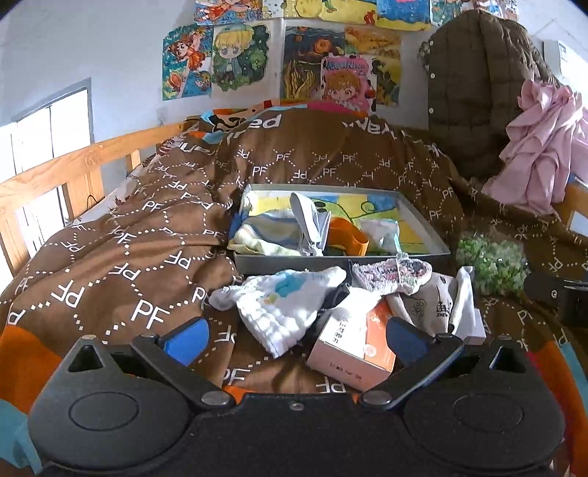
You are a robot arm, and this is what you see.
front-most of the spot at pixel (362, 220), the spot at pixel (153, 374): the spot at pixel (153, 374)
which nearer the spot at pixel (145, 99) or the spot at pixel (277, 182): the spot at pixel (277, 182)
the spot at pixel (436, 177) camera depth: 627 mm
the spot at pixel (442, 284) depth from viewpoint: 299 mm
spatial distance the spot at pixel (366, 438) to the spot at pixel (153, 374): 65 mm
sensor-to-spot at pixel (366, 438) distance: 46 mm
